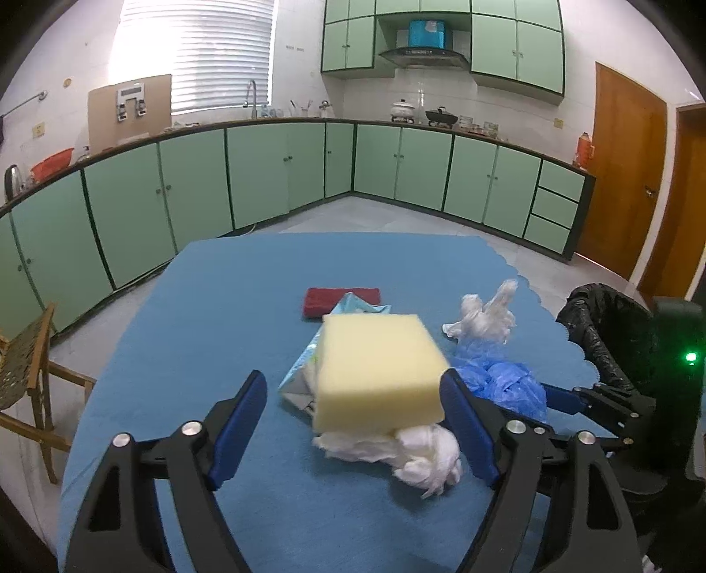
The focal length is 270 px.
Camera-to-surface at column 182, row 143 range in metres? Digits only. 1.025
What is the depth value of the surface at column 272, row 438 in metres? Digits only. 0.172
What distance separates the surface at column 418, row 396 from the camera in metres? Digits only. 0.133
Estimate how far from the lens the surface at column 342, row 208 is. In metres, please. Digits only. 2.140
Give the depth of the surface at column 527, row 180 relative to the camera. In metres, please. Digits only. 1.539
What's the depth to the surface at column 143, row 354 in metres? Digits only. 0.215
